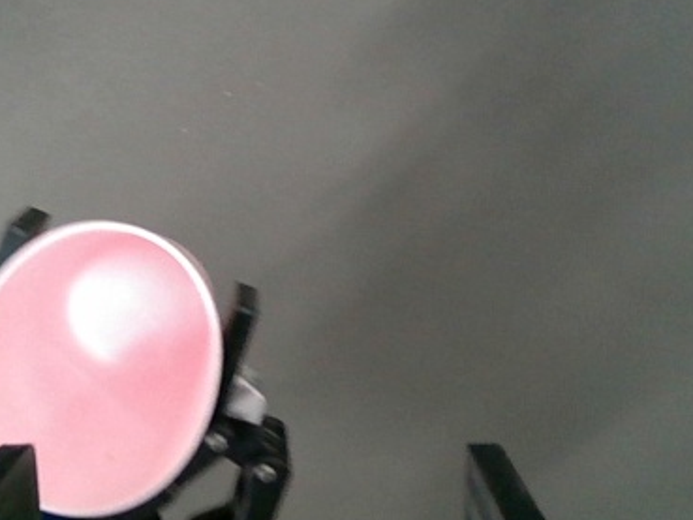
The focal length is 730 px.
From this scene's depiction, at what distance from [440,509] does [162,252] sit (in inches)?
21.13

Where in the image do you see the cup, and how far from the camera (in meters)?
[89,370], 0.216 meters

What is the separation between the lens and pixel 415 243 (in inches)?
21.72

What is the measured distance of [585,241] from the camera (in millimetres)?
555

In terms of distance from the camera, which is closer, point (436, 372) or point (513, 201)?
point (513, 201)

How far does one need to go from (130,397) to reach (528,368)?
17.45 inches

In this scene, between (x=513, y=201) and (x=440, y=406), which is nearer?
(x=513, y=201)

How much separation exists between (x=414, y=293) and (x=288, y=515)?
0.813 feet

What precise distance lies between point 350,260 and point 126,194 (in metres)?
0.175

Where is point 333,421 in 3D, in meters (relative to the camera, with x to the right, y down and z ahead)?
(-0.012, 0.135, 0.622)

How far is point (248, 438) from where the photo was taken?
222 mm

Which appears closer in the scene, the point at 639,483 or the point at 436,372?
the point at 436,372

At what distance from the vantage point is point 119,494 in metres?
0.197

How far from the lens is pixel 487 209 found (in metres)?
0.542

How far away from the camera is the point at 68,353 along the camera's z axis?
8.38 inches

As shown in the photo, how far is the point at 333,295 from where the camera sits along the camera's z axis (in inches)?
22.42

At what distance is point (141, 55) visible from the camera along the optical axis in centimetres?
48.2

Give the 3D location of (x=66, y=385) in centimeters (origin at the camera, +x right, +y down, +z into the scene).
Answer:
(-8.3, 3.7, 21.2)
